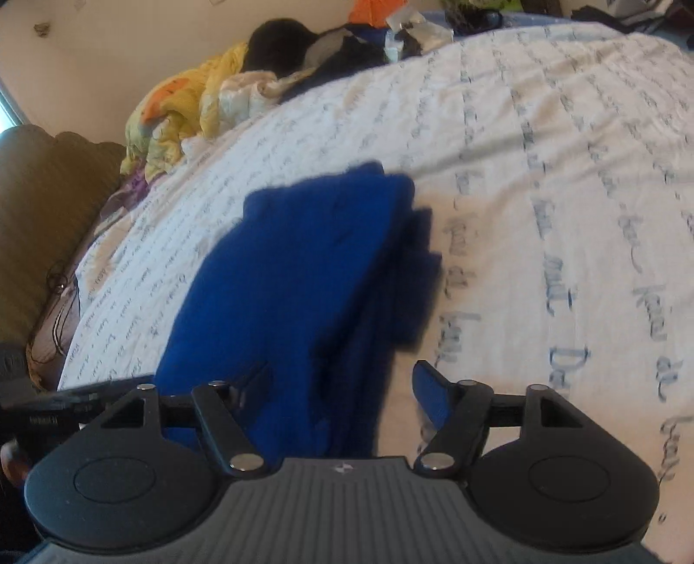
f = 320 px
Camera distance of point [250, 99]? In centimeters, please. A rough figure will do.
Point [250, 99] sits about 73 centimeters away.
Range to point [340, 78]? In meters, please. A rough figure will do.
The camera is 0.65 meters from point [340, 78].
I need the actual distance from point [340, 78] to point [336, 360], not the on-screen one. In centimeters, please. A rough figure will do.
My estimate is 73 centimeters.
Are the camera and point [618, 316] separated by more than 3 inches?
yes
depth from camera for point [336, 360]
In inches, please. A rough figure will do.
I'd say 6 inches.
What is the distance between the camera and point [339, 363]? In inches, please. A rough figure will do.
Estimated at 6 inches.
